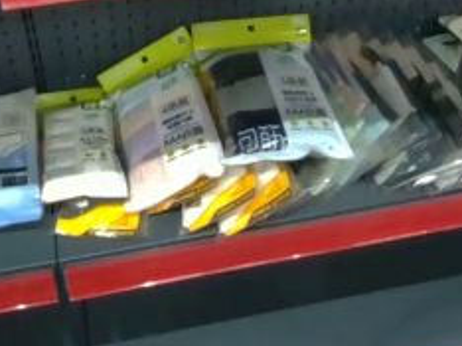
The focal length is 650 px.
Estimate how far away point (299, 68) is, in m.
0.809
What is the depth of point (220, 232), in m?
0.743
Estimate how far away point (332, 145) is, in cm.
71.7
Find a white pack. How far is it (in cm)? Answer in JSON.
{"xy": [81, 157], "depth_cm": 79.1}
